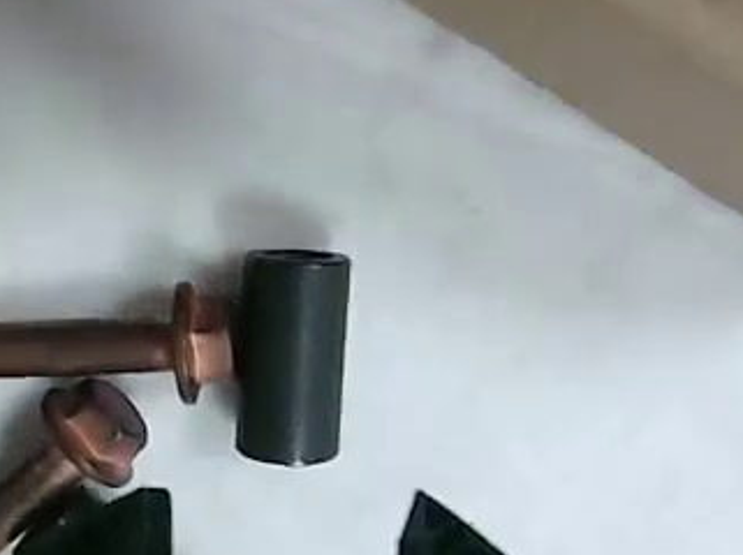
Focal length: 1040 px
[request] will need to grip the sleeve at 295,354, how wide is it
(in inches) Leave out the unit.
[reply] 0.7
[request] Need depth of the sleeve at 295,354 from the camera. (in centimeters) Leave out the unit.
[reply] 16.9
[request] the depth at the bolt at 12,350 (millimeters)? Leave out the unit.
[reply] 174
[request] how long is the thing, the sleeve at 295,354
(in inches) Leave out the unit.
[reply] 1.4
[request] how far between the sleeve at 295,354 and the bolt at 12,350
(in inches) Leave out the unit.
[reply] 1.9
